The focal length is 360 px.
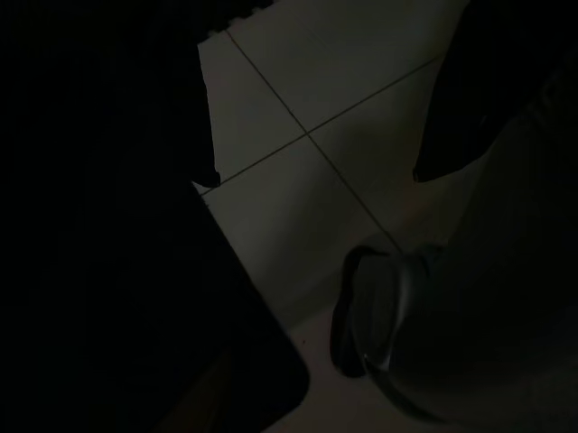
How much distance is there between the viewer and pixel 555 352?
10.1cm

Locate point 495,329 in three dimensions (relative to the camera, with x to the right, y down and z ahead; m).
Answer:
(0.077, 0.040, 0.133)

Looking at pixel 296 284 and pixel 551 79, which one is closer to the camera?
pixel 551 79

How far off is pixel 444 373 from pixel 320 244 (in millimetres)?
443

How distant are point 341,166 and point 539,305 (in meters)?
0.511

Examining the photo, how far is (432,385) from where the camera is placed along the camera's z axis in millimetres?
166

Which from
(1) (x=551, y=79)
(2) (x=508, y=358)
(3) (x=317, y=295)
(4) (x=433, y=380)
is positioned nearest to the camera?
(1) (x=551, y=79)

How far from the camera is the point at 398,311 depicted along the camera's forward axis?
234 mm

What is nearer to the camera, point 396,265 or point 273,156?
point 396,265

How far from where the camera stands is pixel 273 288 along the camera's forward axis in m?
0.583

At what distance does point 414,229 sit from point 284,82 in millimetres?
366

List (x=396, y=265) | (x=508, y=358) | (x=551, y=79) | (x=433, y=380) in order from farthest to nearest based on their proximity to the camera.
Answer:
(x=396, y=265), (x=433, y=380), (x=508, y=358), (x=551, y=79)

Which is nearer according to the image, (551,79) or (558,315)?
(551,79)

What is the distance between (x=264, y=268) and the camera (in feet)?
1.944

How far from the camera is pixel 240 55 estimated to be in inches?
27.95

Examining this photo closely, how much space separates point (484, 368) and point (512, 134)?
0.086 meters

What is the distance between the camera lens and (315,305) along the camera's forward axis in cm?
57.0

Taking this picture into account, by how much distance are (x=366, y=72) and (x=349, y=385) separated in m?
0.557

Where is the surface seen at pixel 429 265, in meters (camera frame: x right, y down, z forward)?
(0.093, 0.028, 0.237)

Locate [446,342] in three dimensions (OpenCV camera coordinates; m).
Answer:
(0.071, 0.054, 0.162)

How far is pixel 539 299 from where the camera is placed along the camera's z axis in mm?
138

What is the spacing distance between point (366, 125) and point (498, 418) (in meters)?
0.578

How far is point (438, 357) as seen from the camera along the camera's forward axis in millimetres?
164
